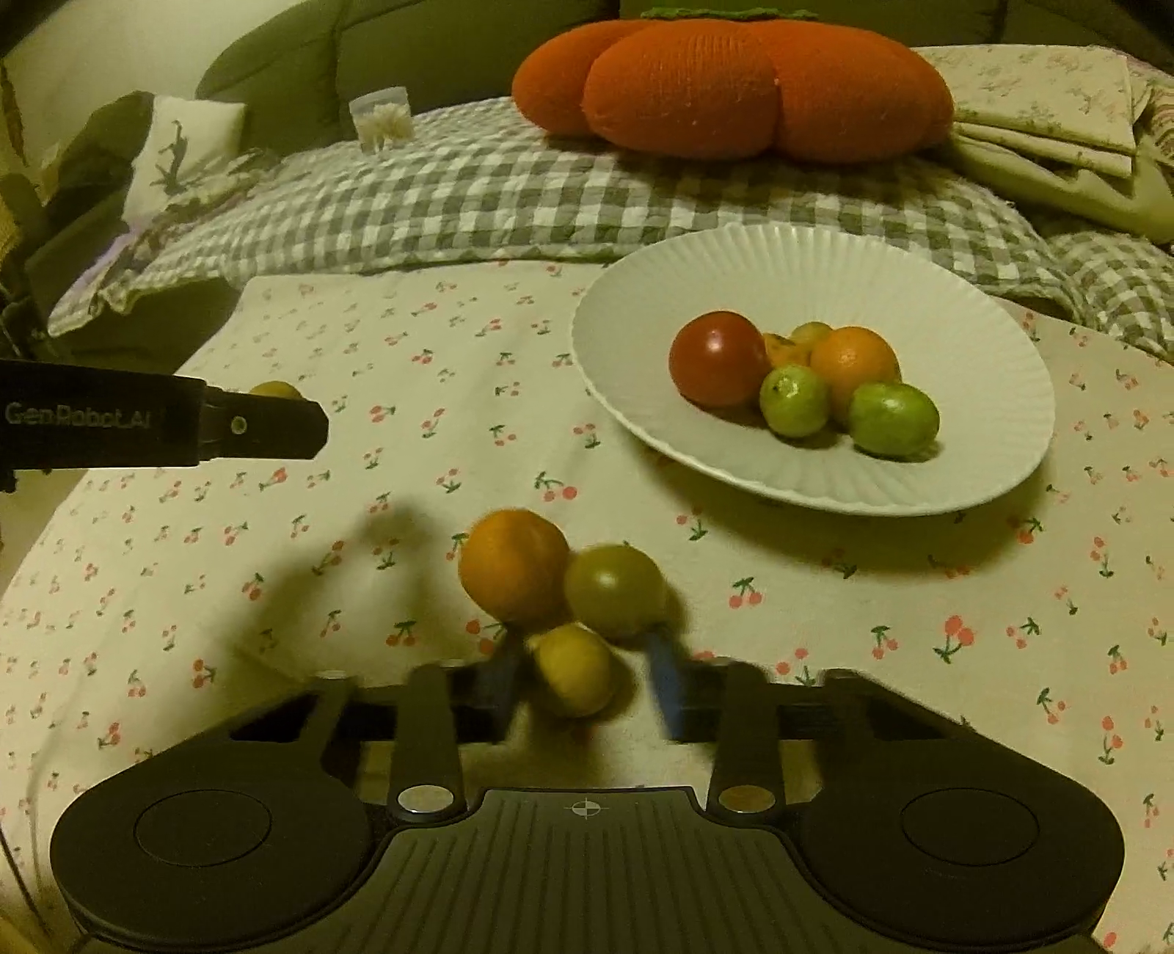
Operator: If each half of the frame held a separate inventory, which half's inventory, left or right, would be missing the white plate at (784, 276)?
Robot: Left
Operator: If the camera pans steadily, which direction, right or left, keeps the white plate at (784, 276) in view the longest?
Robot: Right
